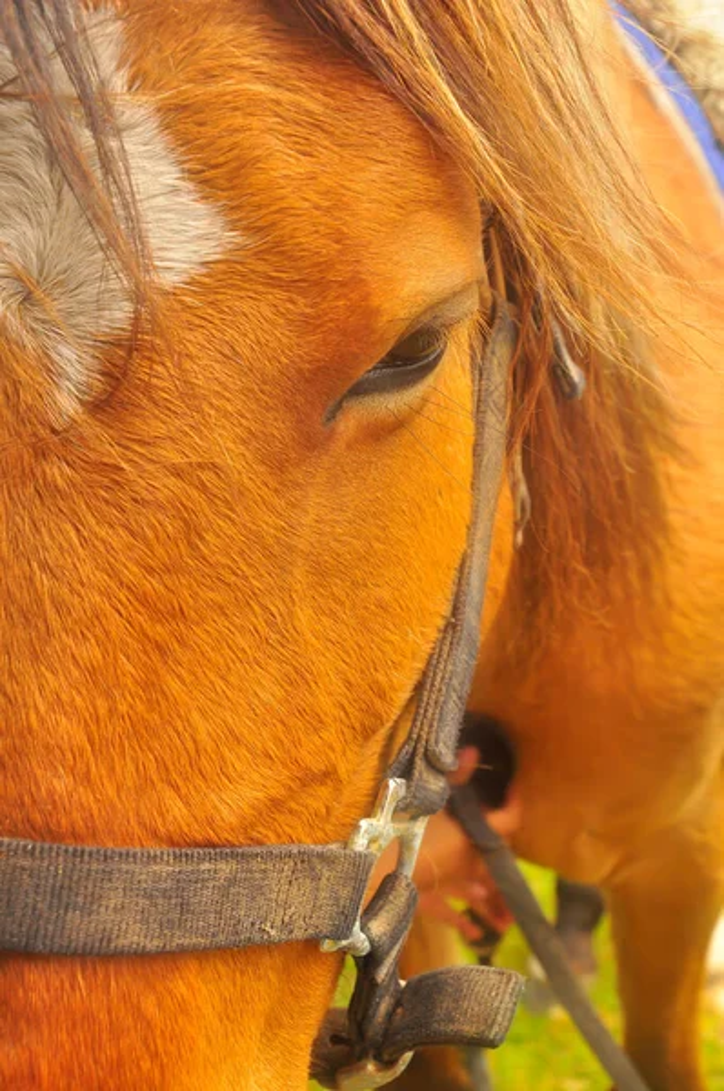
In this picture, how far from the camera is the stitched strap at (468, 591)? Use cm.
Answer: 85.2
